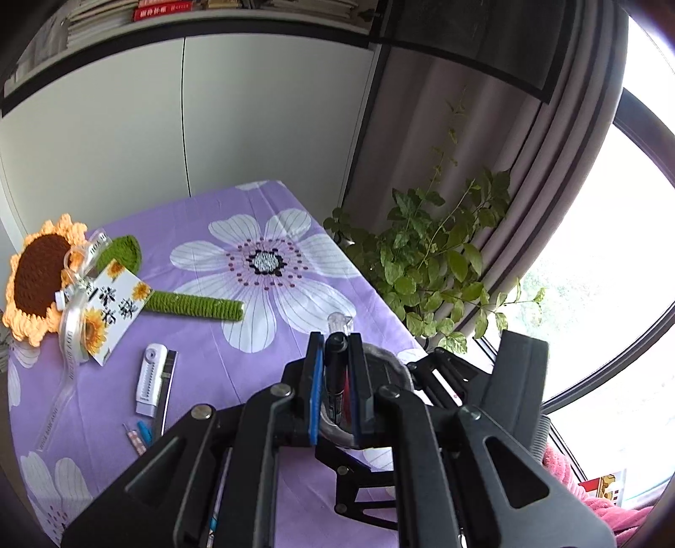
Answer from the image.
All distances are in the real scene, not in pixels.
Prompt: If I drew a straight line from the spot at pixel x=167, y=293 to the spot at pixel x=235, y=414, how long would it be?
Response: Around 0.239 meters.

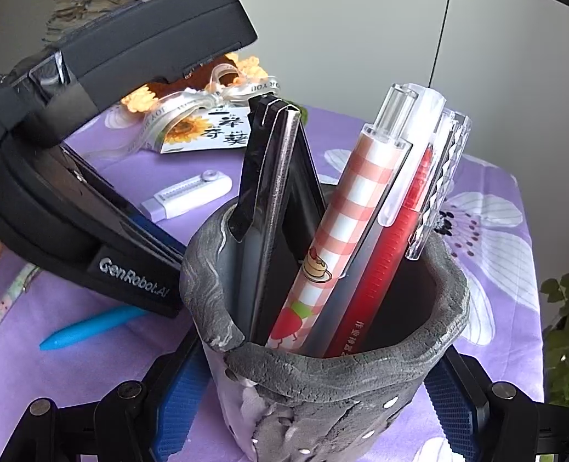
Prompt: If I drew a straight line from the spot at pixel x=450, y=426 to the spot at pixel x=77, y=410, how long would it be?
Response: Around 0.103 meters.

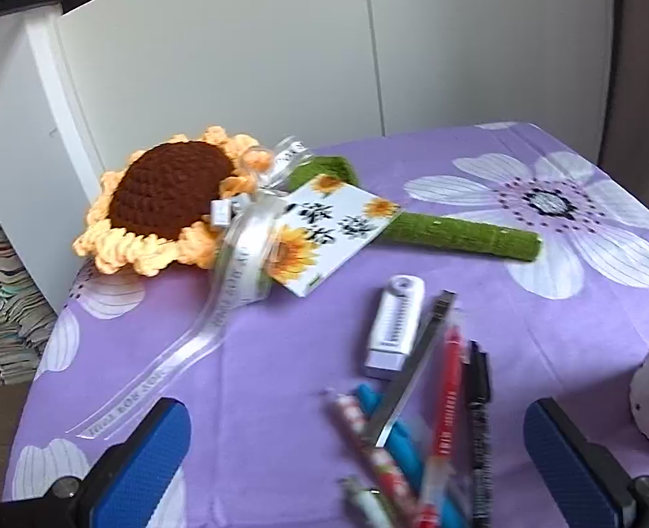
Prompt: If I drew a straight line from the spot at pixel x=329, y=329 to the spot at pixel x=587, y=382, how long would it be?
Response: Around 0.168 meters.

